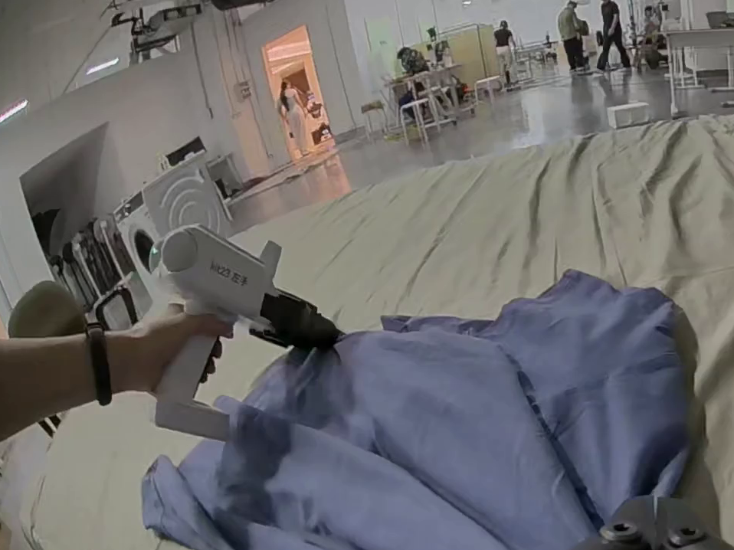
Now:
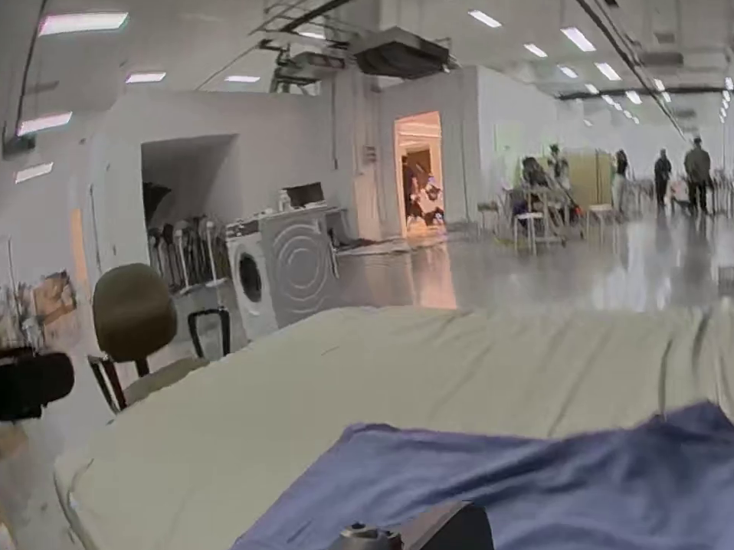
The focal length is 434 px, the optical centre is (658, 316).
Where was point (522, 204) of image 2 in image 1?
[407, 94]
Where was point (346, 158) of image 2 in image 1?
[220, 102]
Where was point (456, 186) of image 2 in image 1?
[336, 95]
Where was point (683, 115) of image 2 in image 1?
out of view
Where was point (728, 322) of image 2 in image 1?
[609, 141]
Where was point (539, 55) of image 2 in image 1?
out of view
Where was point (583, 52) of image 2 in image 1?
out of view
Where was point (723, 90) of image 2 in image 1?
out of view
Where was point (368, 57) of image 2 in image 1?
out of view
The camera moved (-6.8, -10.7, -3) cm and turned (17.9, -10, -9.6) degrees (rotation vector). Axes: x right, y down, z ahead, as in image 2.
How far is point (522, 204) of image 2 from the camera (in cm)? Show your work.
In image 1: (407, 94)
Lens distortion: too large to triangulate
Depth by eye: about 633.9 cm
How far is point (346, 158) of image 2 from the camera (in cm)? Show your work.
In image 1: (220, 102)
Lens distortion: too large to triangulate
Depth by eye: about 613.3 cm
